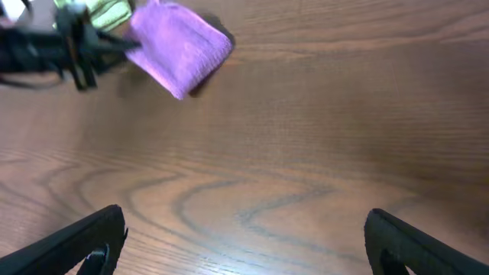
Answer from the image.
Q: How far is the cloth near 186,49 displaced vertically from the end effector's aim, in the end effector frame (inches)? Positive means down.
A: -1.4
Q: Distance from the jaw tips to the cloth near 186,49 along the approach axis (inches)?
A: 12.8
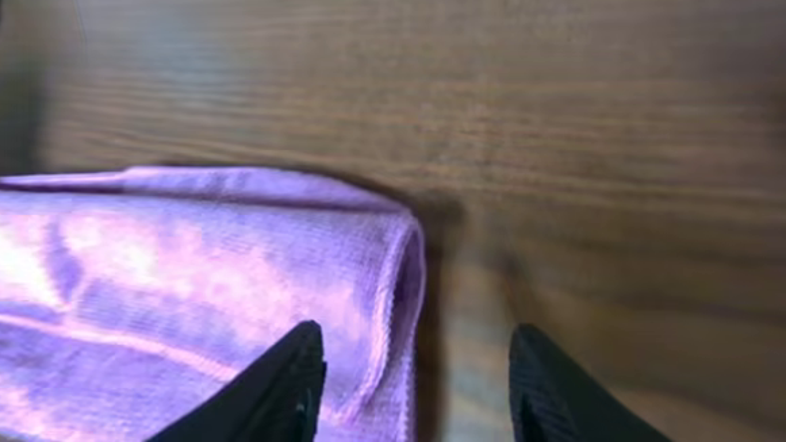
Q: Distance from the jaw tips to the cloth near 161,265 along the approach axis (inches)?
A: 2.9
